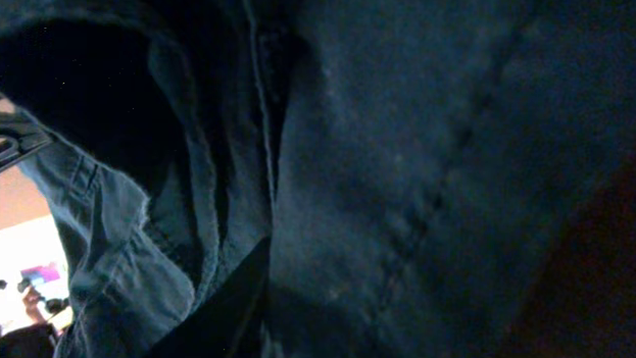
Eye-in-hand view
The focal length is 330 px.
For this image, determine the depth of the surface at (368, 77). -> Around 0.066 m.
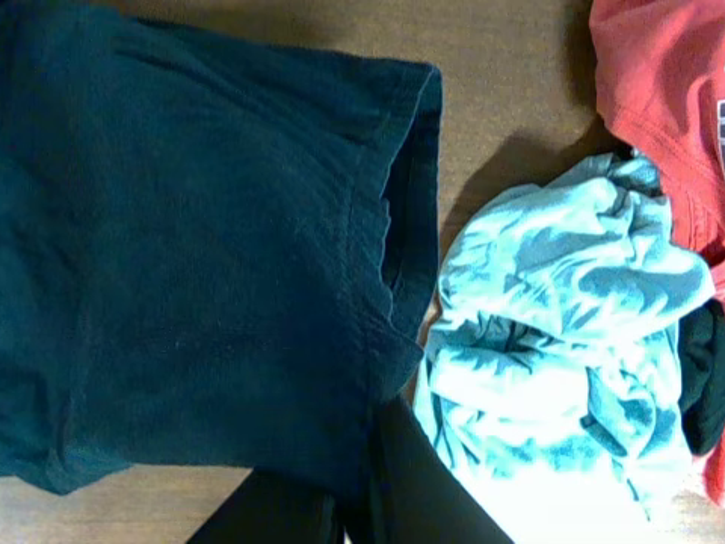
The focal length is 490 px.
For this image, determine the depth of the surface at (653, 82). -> Around 0.319 m.
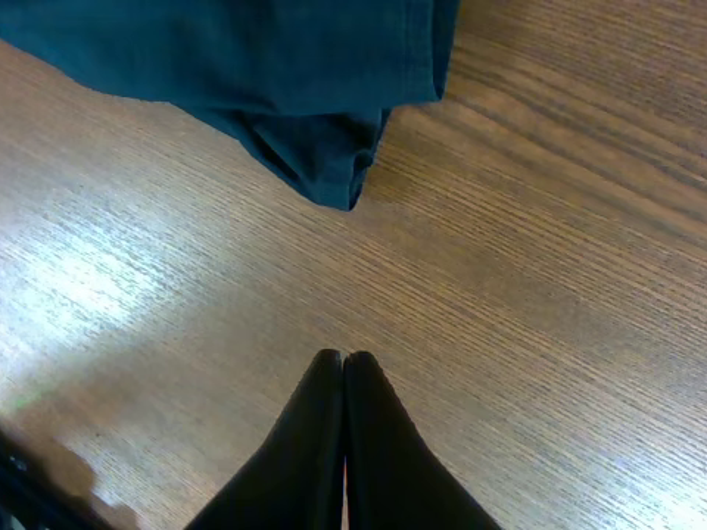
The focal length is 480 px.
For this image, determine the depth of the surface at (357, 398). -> Around 0.073 m.
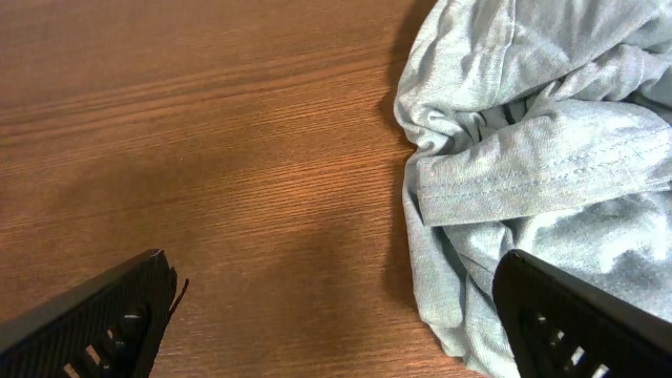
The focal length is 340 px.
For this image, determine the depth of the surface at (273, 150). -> Around 0.218 m.
